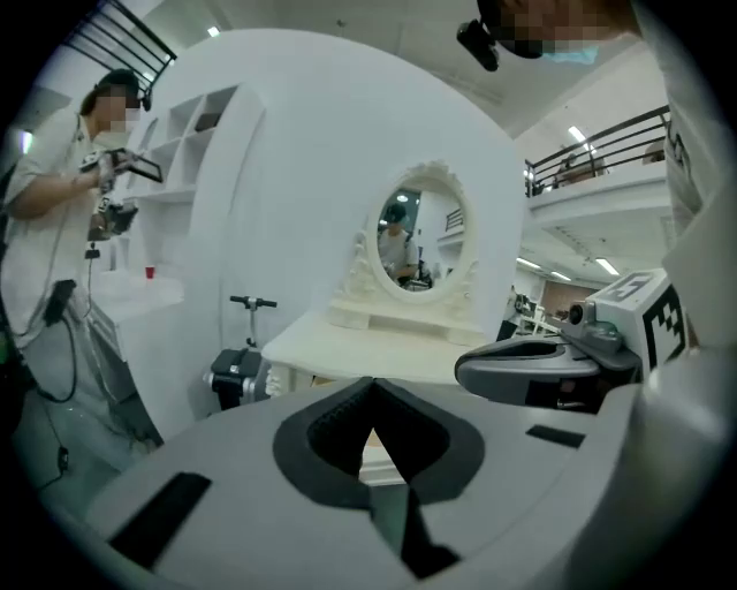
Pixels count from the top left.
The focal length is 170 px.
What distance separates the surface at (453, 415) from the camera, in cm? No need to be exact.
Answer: It's 6 cm away.
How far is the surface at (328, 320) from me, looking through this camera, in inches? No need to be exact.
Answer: Depth: 29 in.
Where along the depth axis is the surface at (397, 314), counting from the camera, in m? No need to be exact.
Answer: Roughly 0.76 m from the viewpoint.
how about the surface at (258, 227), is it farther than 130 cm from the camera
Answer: No.
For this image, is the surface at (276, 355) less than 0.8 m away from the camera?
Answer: Yes.
